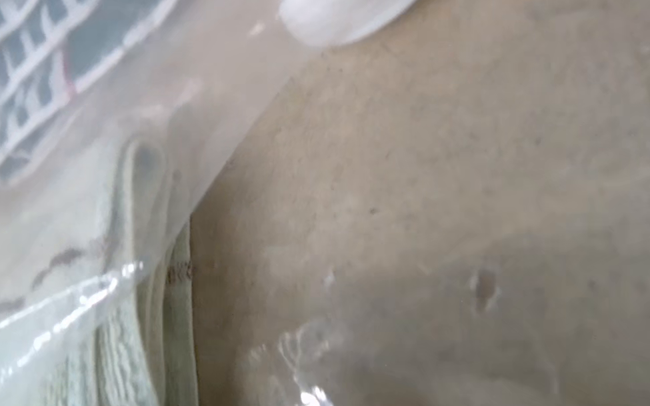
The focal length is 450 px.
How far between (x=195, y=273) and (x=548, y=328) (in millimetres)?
98

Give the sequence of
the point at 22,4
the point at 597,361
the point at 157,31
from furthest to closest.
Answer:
the point at 22,4 > the point at 157,31 > the point at 597,361

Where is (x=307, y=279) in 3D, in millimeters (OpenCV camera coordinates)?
(-6, 20, 132)

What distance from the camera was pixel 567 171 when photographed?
11.3cm

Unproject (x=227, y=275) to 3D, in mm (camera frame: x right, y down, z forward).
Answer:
(-32, 22, 144)

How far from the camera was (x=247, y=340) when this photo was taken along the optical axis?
136 mm

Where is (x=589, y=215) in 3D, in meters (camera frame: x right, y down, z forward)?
(0.053, 0.002, 0.110)

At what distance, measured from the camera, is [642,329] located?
103 mm

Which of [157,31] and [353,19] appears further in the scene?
[157,31]

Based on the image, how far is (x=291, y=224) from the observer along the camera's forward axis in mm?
137

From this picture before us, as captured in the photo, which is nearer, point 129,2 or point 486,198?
point 486,198

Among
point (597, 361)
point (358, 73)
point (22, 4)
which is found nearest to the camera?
point (597, 361)

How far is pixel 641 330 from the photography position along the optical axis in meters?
0.103

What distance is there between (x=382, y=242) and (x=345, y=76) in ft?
0.155

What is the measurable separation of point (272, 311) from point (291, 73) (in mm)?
70

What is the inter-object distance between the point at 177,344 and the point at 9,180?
0.138m

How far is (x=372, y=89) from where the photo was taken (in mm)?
134

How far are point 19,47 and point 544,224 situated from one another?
23.3 cm

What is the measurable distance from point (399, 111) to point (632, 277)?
5.9 cm

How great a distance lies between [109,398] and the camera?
0.124 metres

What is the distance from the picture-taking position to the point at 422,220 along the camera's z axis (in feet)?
0.403

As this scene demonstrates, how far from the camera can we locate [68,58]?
18.0cm

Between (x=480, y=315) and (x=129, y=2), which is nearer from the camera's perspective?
(x=480, y=315)
